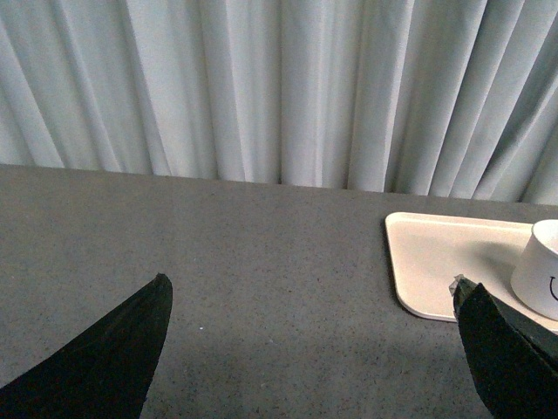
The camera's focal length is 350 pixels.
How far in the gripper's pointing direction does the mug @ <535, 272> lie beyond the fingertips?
8.6 inches
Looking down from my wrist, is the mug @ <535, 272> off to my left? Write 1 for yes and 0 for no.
0
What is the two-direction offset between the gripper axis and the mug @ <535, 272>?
right 10.8 inches, down 6.9 inches
